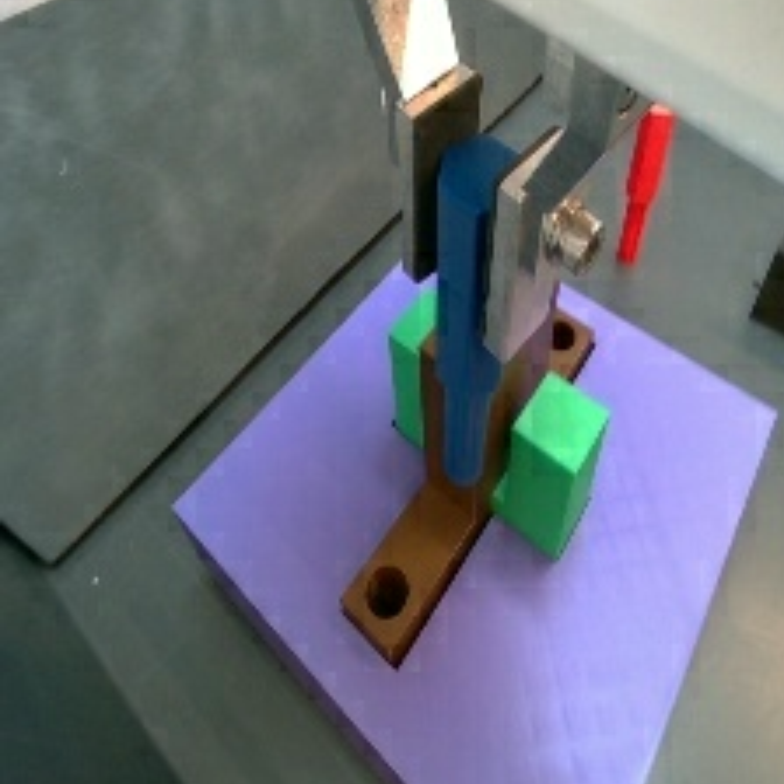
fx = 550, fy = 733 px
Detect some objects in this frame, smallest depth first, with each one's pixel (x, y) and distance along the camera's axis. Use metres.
green block: [544, 491]; 0.235 m
green block: [407, 334]; 0.256 m
brown plastic bracket: [390, 600]; 0.261 m
red plastic peg: [656, 131]; 0.372 m

